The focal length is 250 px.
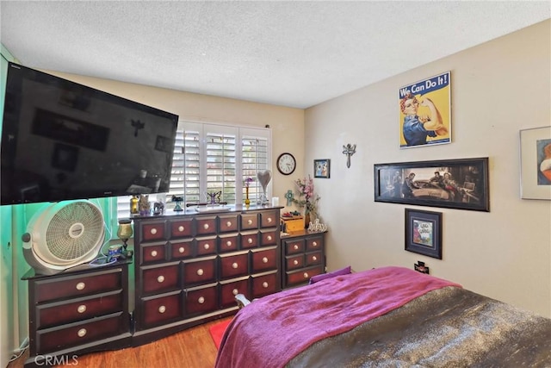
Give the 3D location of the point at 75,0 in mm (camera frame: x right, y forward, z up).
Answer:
(-1185, 1482, 1085)

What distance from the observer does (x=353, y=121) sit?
3148mm

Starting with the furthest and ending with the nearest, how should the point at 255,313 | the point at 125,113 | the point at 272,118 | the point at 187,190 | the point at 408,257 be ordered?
1. the point at 272,118
2. the point at 187,190
3. the point at 408,257
4. the point at 125,113
5. the point at 255,313

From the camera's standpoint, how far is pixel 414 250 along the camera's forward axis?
8.19 ft

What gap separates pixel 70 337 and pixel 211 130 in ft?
7.95

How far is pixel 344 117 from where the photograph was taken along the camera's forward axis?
327 centimetres

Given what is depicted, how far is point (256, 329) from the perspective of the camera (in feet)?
4.28

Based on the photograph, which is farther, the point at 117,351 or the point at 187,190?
the point at 187,190

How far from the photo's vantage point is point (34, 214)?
2170mm

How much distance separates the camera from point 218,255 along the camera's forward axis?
2.70 metres

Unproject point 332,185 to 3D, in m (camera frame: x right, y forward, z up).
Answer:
(0.80, 3.49, -0.02)

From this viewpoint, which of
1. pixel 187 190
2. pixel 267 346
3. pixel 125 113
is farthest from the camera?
pixel 187 190

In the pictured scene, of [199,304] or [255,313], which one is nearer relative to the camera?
[255,313]

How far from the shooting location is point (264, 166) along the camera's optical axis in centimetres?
362

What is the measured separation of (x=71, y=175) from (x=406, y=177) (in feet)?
9.59

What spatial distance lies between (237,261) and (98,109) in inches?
75.5

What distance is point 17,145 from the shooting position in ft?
5.00

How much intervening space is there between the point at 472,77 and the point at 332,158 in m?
1.71

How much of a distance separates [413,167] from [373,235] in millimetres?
905

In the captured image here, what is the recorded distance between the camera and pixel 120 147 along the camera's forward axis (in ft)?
6.91

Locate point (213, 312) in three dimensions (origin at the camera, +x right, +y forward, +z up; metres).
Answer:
(-0.66, 2.68, -1.37)

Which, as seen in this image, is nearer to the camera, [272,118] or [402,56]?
[402,56]

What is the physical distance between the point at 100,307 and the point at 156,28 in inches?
91.7
